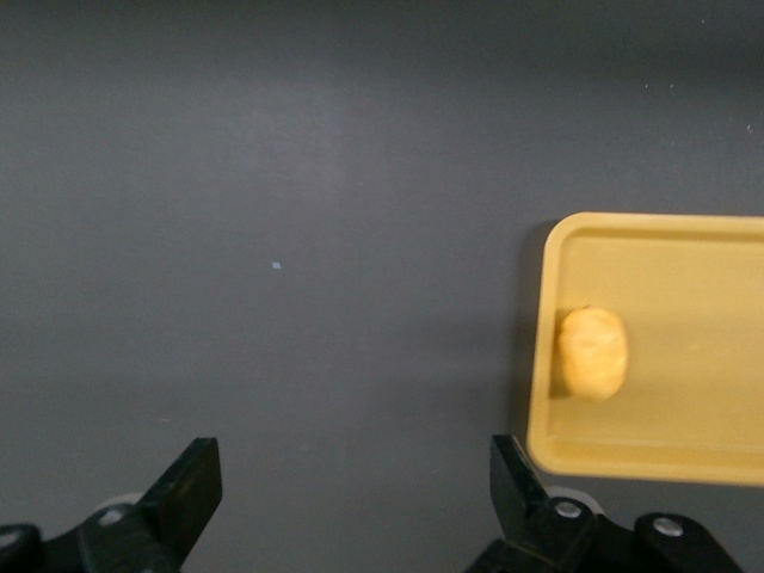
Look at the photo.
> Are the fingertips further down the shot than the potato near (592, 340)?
yes
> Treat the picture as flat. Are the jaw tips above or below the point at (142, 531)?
above
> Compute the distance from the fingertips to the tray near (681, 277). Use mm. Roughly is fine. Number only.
432
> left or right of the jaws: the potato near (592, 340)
right
